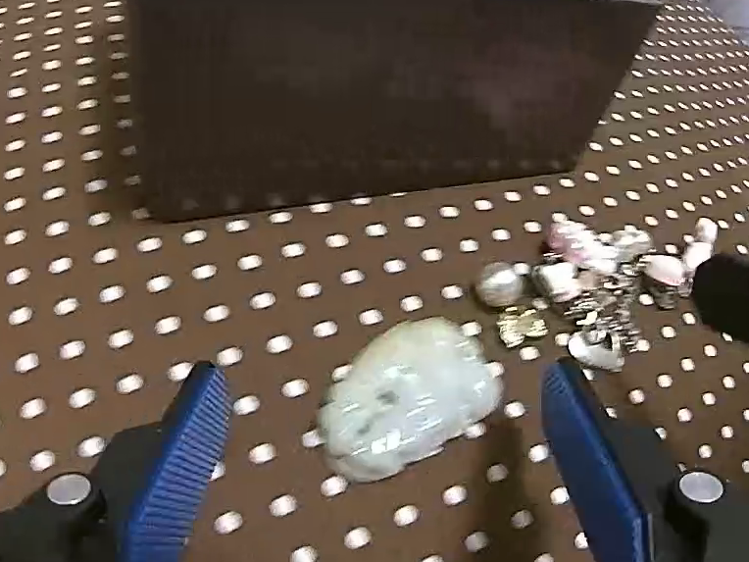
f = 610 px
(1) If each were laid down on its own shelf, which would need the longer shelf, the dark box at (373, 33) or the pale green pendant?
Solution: the dark box
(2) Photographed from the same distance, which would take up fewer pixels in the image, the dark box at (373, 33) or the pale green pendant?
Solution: the pale green pendant
